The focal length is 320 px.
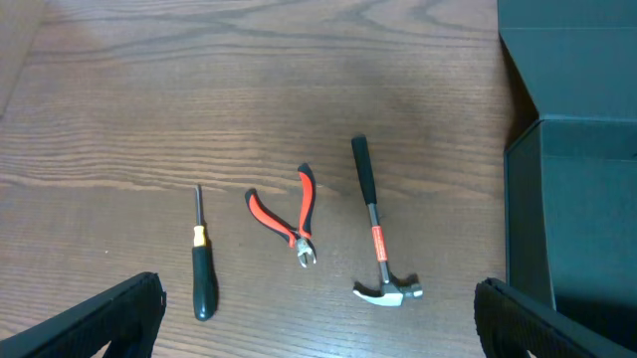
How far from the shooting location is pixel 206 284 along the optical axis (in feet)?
1.123

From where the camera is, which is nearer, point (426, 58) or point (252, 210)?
point (252, 210)

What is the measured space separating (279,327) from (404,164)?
0.218 meters

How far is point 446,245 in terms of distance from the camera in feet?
1.075

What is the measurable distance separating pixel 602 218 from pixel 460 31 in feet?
0.851

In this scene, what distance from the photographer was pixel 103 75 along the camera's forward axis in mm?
471

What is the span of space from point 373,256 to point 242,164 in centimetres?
18.7

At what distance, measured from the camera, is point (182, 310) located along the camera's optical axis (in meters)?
0.349

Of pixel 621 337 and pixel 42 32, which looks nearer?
pixel 621 337

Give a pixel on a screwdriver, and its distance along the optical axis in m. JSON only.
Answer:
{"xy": [202, 264], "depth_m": 0.349}

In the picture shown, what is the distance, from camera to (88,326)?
66mm

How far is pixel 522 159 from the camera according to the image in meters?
0.304

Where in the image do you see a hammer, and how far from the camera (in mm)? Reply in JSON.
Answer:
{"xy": [376, 239], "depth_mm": 328}

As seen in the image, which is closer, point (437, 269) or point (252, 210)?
point (437, 269)

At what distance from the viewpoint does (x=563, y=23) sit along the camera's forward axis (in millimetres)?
379

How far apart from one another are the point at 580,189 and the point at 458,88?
16.4 cm

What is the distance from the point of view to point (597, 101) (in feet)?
0.906

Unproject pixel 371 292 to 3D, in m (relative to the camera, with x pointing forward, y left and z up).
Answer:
(0.325, -0.052, -0.114)

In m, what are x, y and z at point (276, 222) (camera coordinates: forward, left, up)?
(0.351, 0.048, -0.046)
